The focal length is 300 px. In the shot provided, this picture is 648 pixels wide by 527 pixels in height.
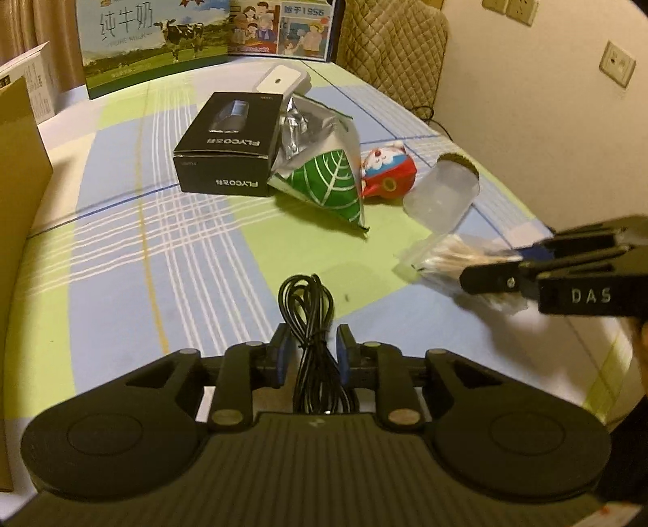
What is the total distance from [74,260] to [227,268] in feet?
0.44

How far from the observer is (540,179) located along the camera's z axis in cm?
63.9

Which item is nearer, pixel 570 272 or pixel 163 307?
pixel 570 272

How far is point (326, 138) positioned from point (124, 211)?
18.5cm

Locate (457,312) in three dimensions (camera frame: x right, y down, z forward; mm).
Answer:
(101, 40, 199)

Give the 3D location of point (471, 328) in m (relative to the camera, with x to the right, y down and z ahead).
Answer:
(0.111, 0.051, 0.192)

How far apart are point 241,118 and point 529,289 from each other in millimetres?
258

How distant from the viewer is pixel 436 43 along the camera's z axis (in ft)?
2.26

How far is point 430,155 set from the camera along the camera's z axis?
33.7 cm

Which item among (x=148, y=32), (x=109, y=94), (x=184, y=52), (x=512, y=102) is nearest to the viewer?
(x=148, y=32)

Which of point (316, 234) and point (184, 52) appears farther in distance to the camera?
point (184, 52)

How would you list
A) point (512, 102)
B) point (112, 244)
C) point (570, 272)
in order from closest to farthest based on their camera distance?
1. point (570, 272)
2. point (112, 244)
3. point (512, 102)

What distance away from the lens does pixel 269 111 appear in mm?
264

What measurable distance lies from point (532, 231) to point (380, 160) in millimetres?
198

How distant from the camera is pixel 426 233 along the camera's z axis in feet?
0.81

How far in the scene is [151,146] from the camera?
0.934 ft

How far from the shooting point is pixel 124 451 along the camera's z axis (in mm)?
41

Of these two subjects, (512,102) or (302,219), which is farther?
(512,102)

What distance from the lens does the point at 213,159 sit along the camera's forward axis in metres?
0.22

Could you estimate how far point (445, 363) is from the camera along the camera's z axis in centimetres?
8.3

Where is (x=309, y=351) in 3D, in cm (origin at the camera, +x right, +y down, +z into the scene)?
(-0.4, 4.8, 14.9)

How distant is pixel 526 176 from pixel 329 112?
2.299ft

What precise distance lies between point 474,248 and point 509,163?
0.74 meters
